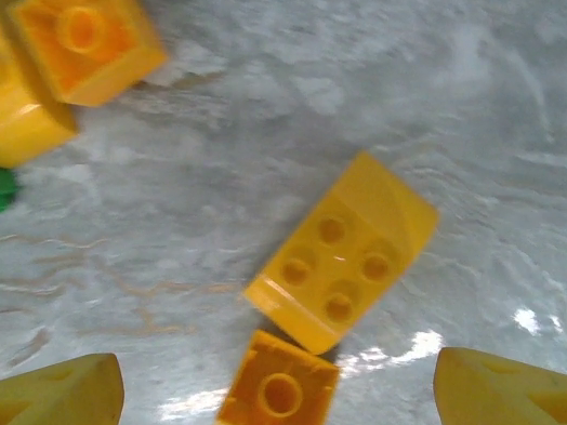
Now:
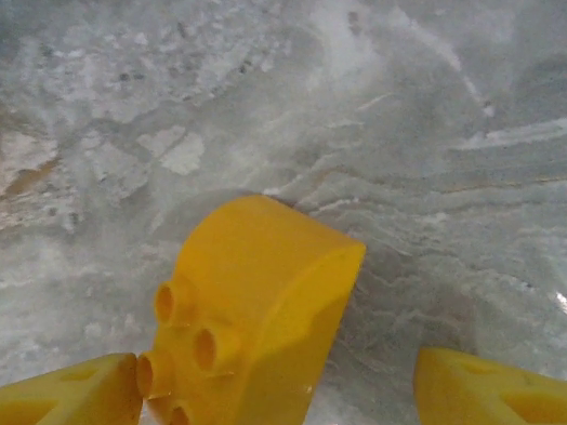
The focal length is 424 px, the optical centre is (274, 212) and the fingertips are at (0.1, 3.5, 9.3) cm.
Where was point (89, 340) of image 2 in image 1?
[202, 216]
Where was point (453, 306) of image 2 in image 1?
[480, 262]
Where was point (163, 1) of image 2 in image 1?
out of view
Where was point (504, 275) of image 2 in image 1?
[521, 251]
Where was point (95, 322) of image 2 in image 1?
[212, 205]
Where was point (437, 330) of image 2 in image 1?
[464, 276]
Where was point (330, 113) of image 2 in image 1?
[443, 105]
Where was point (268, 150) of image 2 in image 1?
[389, 118]
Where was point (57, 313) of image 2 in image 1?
[182, 189]
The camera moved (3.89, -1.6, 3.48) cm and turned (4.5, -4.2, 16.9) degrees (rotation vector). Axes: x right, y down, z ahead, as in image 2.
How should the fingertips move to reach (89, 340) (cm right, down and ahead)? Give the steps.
Same point in image 1: (202, 216)
Lens distortion: small
With the camera's turn undone = (202, 216) rotated by (-4.5, 4.2, -16.9) degrees = (242, 265)
Parallax in x = 242 - 89 = 153 px
Pixels from centre = 242 - 274 = -32 px
Depth = (focal length · move right - pixels from centre · move ahead) / parallax = (424 · 3.89 - (-32) · 3.48) / 153 = (1649.36 - (-111.36)) / 153 = 1760.72 / 153 = 11.5 cm
Right of the camera = (x - centre x) · depth / focal length = (89 - 274) · 11.5 / 424 = -5.0 cm
Down from the camera = (y - centre y) · depth / focal length = (340 - 212) · 11.5 / 424 = 3.5 cm
Offset = (right, down, depth) - fingertips = (-5.0, 3.5, 11.5) - (0.1, 3.5, 9.3) = (-5.1, 0.0, 2.2) cm
Between the fingers? no
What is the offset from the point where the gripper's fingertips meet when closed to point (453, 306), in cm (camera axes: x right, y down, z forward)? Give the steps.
Same point in image 1: (480, 262)
Lens distortion: small
With the camera's turn undone = (480, 262) rotated by (-4.5, 4.2, -16.9) degrees = (532, 228)
Parallax in x = 532 - 453 = 79 px
Pixels from centre = 532 - 274 = 258 px
Depth = (focal length · move right - pixels from centre · move ahead) / parallax = (424 · 3.89 - 258 · 3.48) / 79 = (1649.36 - 897.84) / 79 = 751.52 / 79 = 9.5 cm
Right of the camera = (x - centre x) · depth / focal length = (453 - 274) · 9.5 / 424 = 4.0 cm
Down from the camera = (y - centre y) · depth / focal length = (306 - 212) · 9.5 / 424 = 2.1 cm
Offset = (right, down, depth) - fingertips = (4.0, 2.1, 9.5) - (0.1, 3.5, 9.3) = (3.9, -1.4, 0.2) cm
Between the fingers? maybe
